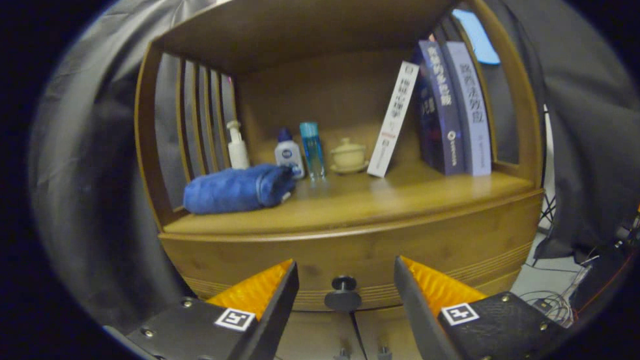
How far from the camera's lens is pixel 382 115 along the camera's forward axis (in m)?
0.512

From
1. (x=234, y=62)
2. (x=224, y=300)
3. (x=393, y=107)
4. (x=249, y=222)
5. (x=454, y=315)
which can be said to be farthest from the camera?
(x=234, y=62)

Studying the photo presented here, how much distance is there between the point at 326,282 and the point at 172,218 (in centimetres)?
25.8

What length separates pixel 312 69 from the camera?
0.502 meters

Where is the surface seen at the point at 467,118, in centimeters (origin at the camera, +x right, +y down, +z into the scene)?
(21.1, -10.5, 24.4)

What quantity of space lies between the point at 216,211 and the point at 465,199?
1.090 ft

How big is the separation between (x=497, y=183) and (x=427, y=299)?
0.719ft

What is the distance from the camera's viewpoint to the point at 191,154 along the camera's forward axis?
1.192 feet

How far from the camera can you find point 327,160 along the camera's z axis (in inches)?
21.39

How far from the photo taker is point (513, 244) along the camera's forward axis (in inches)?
6.85

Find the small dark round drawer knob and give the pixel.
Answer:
(343, 292)

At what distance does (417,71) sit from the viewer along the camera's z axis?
30.8 centimetres

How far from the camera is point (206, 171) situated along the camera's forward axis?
39.2cm

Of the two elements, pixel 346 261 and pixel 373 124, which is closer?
pixel 346 261

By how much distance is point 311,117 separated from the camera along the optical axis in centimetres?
53.6

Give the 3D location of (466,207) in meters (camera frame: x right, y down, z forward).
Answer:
(0.152, 0.033, 0.185)

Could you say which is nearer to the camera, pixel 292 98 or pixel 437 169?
pixel 437 169

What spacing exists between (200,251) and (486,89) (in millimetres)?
506
